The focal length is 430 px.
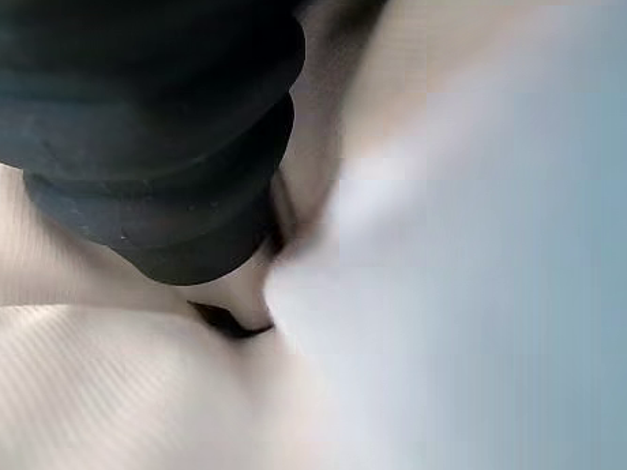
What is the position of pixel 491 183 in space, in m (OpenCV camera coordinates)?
(0.036, -0.010, 0.088)

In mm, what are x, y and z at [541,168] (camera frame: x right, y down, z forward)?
(45, -13, 86)

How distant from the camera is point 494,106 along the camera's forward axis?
0.09 meters

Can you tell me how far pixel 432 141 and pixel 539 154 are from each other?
20mm

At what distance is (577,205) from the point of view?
0.277 feet

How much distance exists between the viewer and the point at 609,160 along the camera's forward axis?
0.08 metres

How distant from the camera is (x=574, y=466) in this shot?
0.279 feet

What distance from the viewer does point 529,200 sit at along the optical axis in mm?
86

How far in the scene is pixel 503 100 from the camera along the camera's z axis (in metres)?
0.09

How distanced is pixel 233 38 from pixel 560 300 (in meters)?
0.08

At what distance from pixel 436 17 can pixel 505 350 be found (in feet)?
0.23

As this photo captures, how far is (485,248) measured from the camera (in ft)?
0.29

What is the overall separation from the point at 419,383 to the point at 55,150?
0.255 feet

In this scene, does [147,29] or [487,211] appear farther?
[487,211]

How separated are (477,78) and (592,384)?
66mm

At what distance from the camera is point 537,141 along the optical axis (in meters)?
0.09

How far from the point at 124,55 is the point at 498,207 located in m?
0.07

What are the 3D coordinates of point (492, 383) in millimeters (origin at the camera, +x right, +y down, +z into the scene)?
(37, 31, 87)

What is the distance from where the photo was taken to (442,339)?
0.09 meters

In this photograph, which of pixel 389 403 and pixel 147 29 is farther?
pixel 389 403
